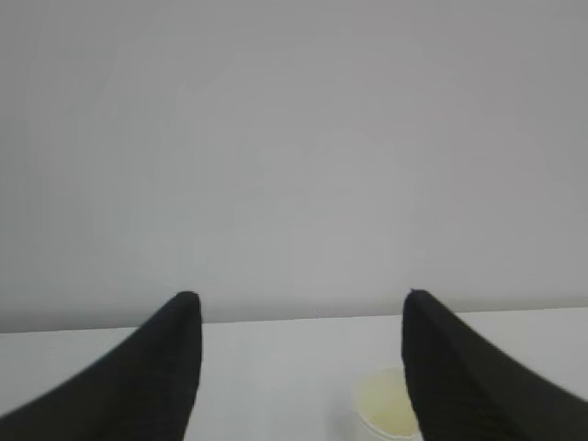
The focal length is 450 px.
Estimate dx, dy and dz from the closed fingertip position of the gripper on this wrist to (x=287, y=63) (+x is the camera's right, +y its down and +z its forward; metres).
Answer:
(-0.009, -0.176, 0.341)

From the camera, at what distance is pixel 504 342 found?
562 mm

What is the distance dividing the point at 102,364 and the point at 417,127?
0.462 meters

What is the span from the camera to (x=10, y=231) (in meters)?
0.543

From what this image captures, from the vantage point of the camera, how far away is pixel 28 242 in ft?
1.806

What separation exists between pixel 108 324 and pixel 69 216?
0.563 feet

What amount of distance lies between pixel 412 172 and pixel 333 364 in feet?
0.788

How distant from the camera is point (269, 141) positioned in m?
0.498

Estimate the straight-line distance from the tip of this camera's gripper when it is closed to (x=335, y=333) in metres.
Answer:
0.468

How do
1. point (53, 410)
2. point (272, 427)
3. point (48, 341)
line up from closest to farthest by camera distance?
point (53, 410)
point (272, 427)
point (48, 341)

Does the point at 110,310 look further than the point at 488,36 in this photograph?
Yes

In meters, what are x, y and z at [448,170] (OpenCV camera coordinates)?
(0.179, -0.041, 0.525)

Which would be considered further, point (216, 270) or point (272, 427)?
point (216, 270)

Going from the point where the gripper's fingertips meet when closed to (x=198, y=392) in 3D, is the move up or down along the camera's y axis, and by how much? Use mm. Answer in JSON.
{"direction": "down", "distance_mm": 168}

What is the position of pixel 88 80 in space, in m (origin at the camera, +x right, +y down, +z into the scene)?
(-0.209, -0.127, 0.463)

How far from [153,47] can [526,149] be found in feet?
1.372

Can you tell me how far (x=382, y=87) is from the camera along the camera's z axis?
0.475 meters

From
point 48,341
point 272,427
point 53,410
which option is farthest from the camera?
point 48,341

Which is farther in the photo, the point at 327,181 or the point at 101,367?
the point at 327,181

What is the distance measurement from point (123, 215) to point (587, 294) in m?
0.628

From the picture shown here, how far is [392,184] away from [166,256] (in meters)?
0.293

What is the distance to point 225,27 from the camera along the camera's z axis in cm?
44.4

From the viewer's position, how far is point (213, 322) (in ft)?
2.054

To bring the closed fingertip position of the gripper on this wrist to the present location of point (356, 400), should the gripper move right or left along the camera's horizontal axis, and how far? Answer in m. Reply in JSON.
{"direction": "right", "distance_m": 0.049}

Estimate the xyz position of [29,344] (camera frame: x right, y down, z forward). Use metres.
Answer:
(-0.313, 0.165, 0.541)

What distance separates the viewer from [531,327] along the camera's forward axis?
58.6 centimetres

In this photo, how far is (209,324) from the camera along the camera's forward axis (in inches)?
22.72
